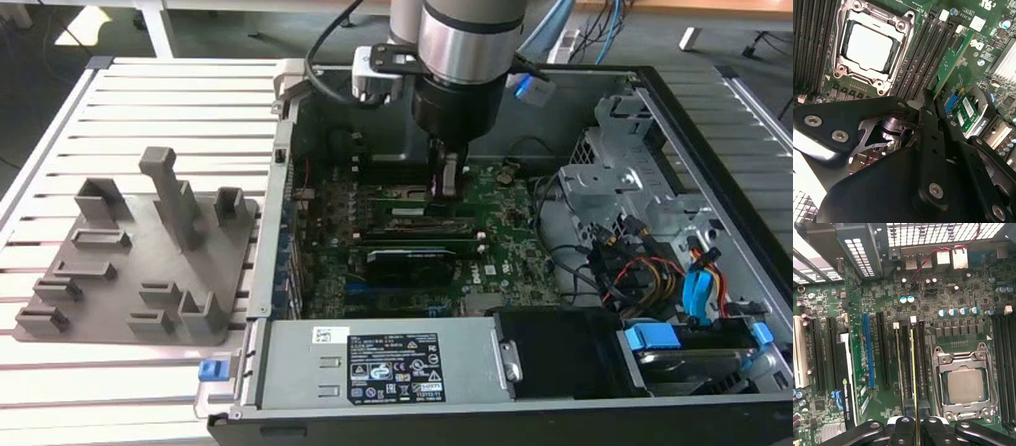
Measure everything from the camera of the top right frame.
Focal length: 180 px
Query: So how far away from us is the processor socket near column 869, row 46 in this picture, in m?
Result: Roughly 0.199 m.
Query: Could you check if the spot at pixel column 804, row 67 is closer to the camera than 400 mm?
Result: Yes.
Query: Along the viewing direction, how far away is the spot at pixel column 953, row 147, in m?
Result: It's roughly 0.105 m from the lens.
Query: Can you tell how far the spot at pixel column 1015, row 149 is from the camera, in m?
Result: About 0.258 m.
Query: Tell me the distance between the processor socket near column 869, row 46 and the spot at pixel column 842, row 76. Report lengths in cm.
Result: Roughly 5.2 cm.
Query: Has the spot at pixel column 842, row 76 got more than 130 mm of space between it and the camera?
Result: Yes.
